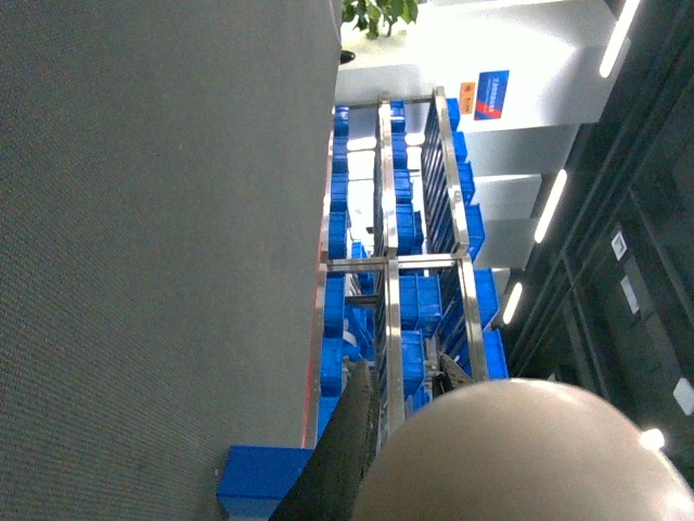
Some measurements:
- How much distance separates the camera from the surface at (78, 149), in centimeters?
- 21.8 centimeters.
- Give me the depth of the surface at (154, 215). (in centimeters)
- 28.6 centimeters.
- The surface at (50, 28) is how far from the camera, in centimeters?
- 20.1 centimeters.
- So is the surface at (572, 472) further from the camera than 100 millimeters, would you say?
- No.
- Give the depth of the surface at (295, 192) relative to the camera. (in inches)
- 28.0 inches.
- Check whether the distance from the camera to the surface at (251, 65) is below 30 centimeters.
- No.
